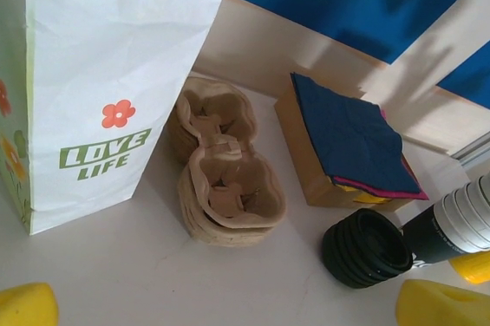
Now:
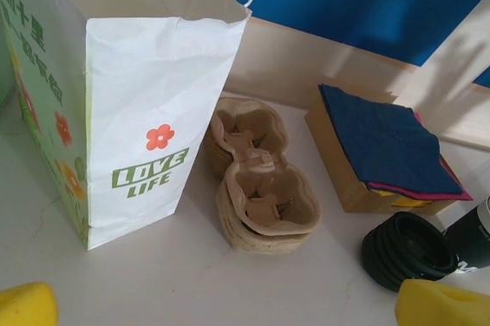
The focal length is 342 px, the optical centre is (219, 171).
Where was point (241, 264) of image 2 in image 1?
[200, 256]
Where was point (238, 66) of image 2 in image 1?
[209, 44]
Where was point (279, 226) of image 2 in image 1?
[243, 219]
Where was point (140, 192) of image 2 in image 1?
[93, 175]
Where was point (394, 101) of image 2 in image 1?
[362, 97]
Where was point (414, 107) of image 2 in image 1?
[381, 105]
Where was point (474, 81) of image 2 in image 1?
[438, 84]
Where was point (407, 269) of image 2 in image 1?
[365, 265]
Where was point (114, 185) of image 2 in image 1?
[63, 166]
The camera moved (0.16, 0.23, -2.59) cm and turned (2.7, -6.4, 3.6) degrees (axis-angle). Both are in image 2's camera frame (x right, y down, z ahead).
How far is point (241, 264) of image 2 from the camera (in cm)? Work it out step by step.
Same point in image 1: (200, 256)
Lens distortion: small
Without the rotation = (200, 256) rotated by (-2.7, 6.4, -3.6) degrees = (244, 273)
Disparity in y = 273 − 264 = 9 px, too small to triangulate
Depth by eye ≈ 40.8 cm
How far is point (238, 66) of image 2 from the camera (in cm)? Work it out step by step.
Same point in image 1: (209, 44)
Lens distortion: small
Without the rotation = (209, 44) rotated by (-2.7, 6.4, -3.6) degrees = (240, 62)
Disparity in y = 62 − 66 = -4 px, too small to triangulate
Depth by eye ≈ 60.3 cm
